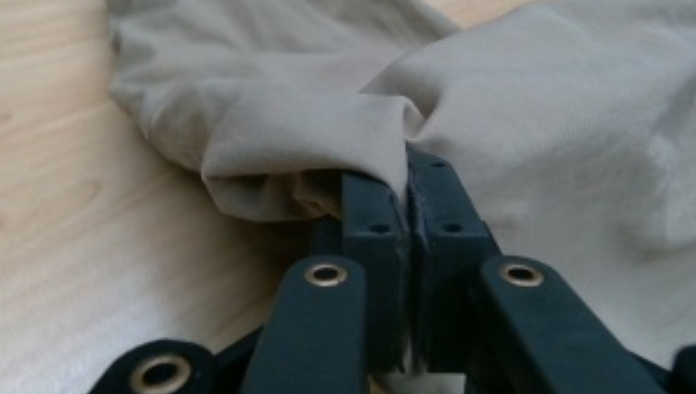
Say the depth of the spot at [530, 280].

Depth: 2.9 in.

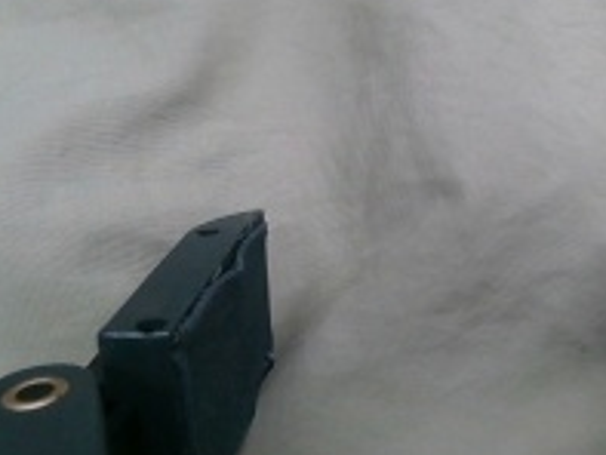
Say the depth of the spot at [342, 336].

Depth: 4.0 in.

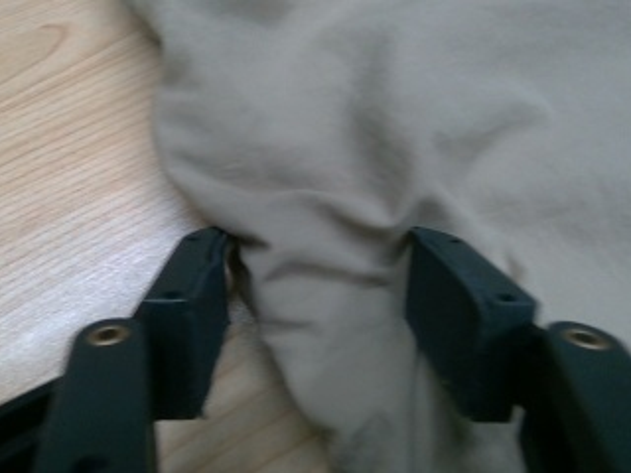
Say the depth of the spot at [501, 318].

Depth: 2.8 in.

